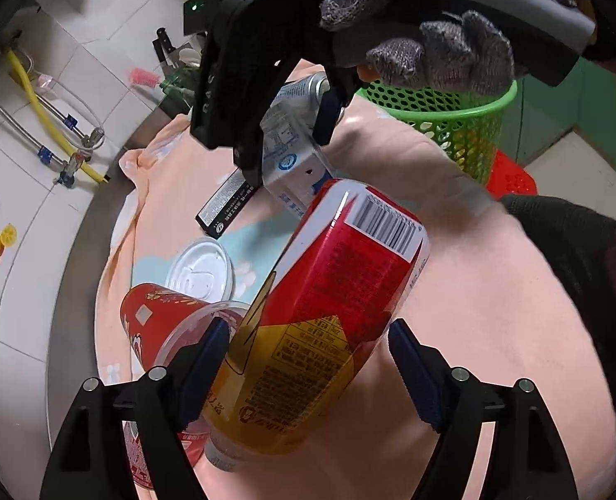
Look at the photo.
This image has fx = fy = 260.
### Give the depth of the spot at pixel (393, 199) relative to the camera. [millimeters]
189 millimeters.

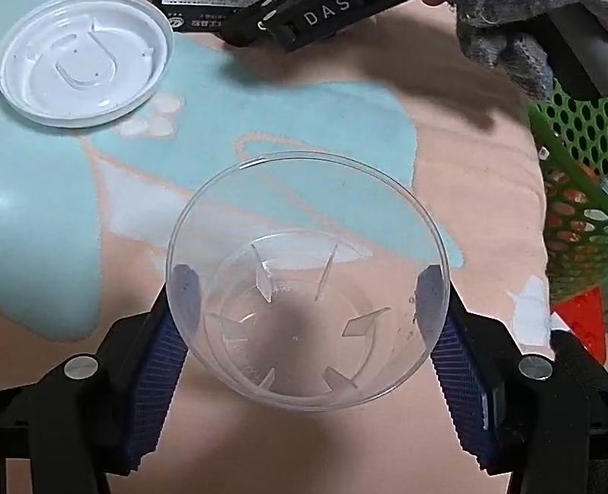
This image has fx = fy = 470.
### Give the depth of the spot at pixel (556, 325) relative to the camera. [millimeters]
474 millimeters.

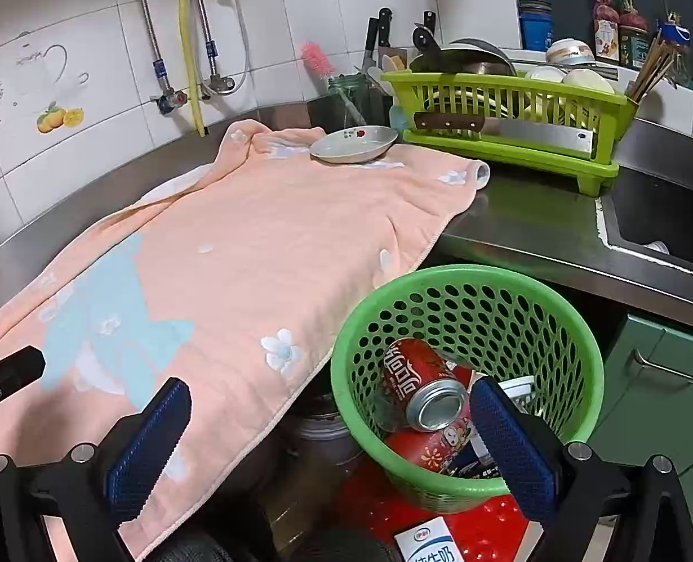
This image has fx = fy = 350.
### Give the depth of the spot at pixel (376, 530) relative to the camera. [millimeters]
376 millimeters.

